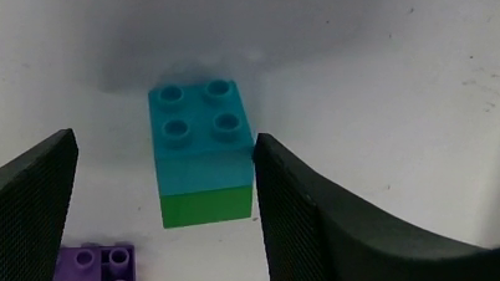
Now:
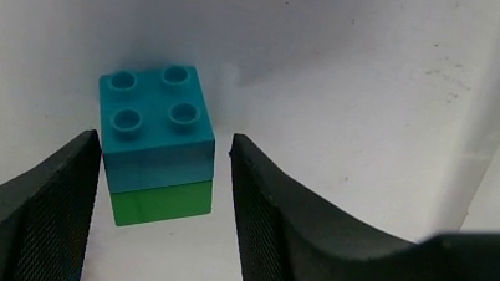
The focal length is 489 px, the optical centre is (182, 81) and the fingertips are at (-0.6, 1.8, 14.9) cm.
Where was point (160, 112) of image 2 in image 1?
[205, 121]
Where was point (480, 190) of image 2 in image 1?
out of view
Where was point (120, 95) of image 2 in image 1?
[168, 106]
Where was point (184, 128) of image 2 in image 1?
[227, 136]
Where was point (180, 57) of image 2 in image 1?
[225, 72]
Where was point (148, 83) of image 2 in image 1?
[194, 96]
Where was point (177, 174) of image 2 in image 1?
[220, 179]
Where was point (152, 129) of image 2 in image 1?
[197, 137]
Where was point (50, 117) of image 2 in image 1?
[113, 130]
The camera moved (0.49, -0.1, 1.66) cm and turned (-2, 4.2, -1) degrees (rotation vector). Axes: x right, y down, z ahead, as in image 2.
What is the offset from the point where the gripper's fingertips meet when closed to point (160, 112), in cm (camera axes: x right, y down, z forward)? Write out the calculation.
Same point in image 1: (205, 121)
Lens distortion: small
With the camera's turn undone = (205, 121) rotated by (2, -4.2, 1) degrees = (169, 104)
Shift in x = 169 - 160 = 9 px, too small to triangulate
Estimated depth ~ 14.1 cm
Right of the camera = (x - centre x) * depth / focal length = (160 - 182) * 14.1 / 489 = -0.6 cm
Down from the camera = (y - centre y) * depth / focal length = (112 - 81) * 14.1 / 489 = 0.9 cm
Offset = (right, down, depth) - fingertips = (-0.6, 0.9, 14.1) - (-0.6, 1.8, 14.9) = (0.0, -0.9, -0.8) cm
Between the fingers? maybe
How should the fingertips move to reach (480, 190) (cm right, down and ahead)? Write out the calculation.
Same point in image 1: out of view, so can't triangulate
Estimated depth ~ 20.2 cm
Right of the camera ~ 12.5 cm
Down from the camera ~ 4.6 cm
Offset = (right, down, depth) - fingertips = (12.5, 4.6, 20.2) - (-0.6, 1.8, 14.9) = (13.1, 2.8, 5.3) cm
Between the fingers? no
